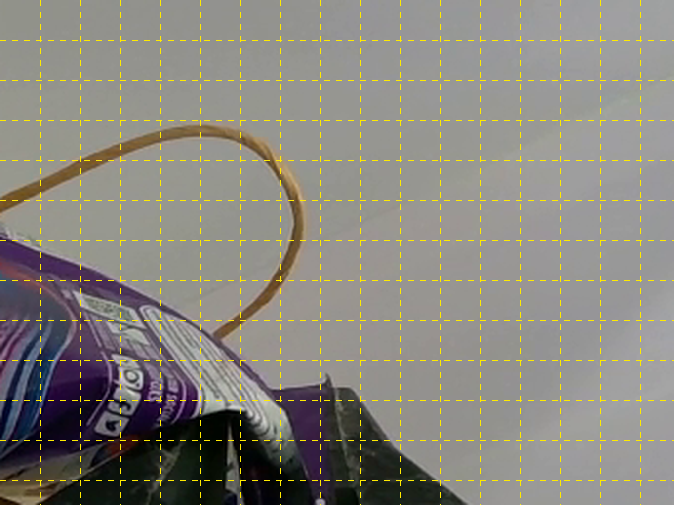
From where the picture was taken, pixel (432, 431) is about 70.1 cm away.
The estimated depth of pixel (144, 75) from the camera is 47.0 cm.
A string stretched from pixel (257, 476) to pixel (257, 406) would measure 1.1 cm.
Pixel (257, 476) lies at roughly 11.8 cm from the camera.
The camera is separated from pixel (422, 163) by 68.4 cm.
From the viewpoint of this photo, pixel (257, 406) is 12.2 cm away.
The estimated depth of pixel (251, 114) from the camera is 53.8 cm.
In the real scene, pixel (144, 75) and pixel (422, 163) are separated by 28.8 cm, point to point.
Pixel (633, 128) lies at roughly 69.6 cm from the camera.
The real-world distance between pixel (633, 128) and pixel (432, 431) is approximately 32.3 cm.
